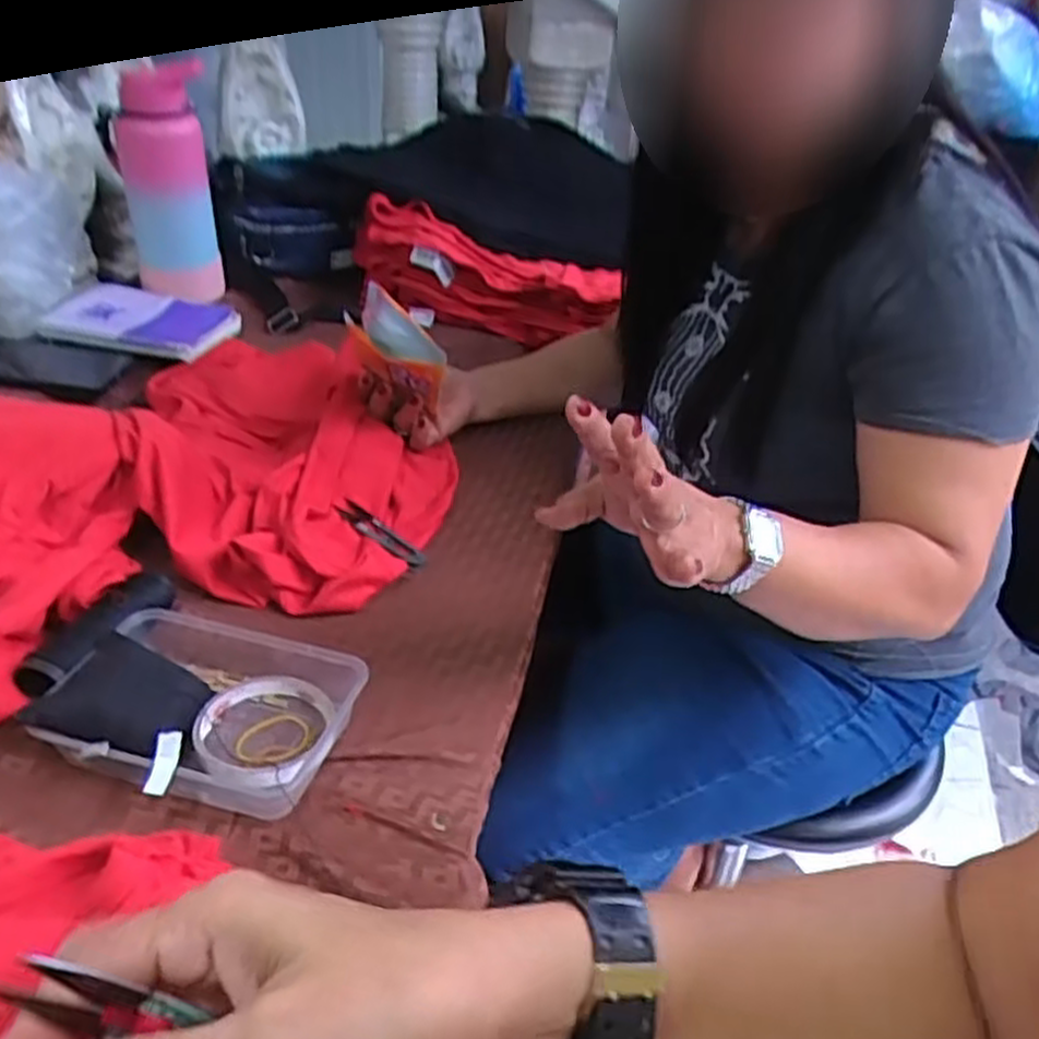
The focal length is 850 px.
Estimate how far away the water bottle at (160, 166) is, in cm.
98.5
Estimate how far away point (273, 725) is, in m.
0.526
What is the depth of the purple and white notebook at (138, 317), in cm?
95.1
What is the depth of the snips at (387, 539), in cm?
72.2
